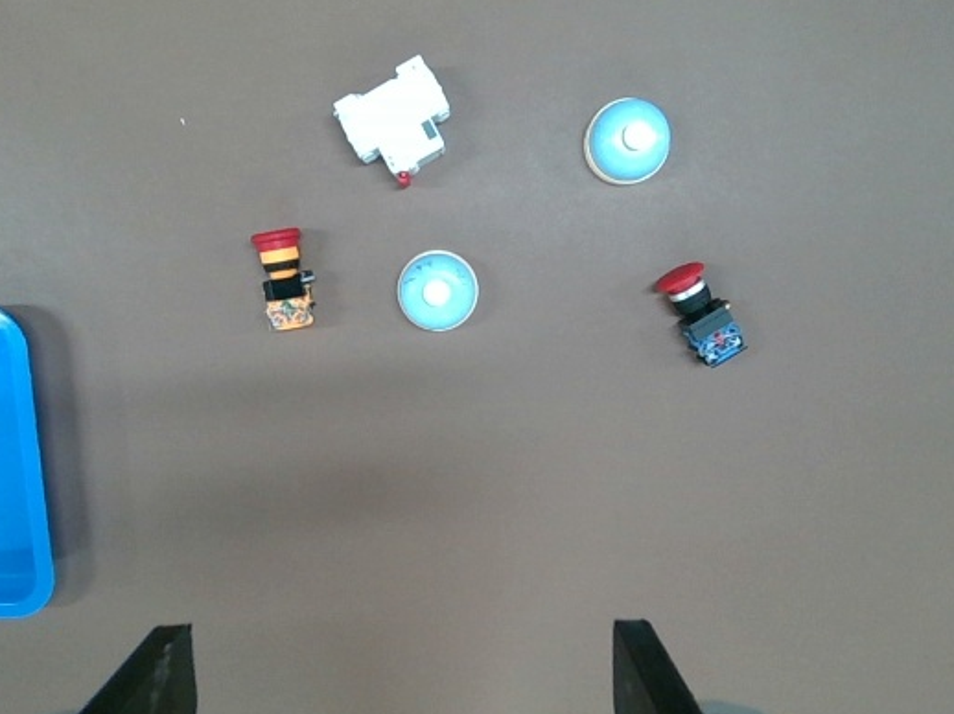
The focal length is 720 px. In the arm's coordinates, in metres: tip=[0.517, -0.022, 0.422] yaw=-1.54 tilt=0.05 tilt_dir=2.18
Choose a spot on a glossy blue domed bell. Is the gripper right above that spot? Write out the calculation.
Glossy blue domed bell: at (627, 138)
Going straight down, the gripper lands at: (454, 374)
Error right in the image ≈ 0.130 m
Error up in the image ≈ 0.177 m
Image right, in the arm's axes = (cos(yaw), sin(yaw)) = (cos(-1.54), sin(-1.54)) = (0.031, -1.000)
Image up, in the arm's axes = (-sin(yaw), cos(yaw)) = (1.000, 0.031)
Move = error right × image right + error up × image up = 0.130 × (0.031, -1.000) + 0.177 × (1.000, 0.031) = (0.181, -0.125) m
Goal = tip + move = (0.517, -0.022) + (0.181, -0.125) = (0.698, -0.147) m
Length of the move = √(0.181² + (-0.125)²) = 0.220 m
Lined up (within 0.02 m)? 0.220 ≥ 0.02, so no
